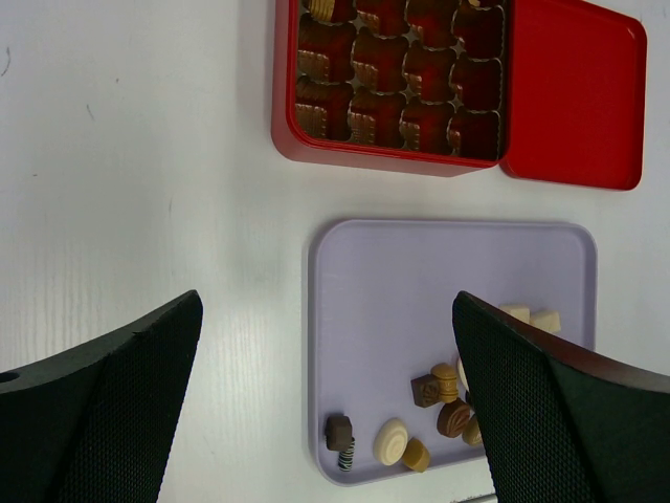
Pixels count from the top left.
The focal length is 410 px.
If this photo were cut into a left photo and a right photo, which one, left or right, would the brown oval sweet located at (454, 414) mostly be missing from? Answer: left
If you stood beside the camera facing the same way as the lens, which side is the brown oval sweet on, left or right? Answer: right
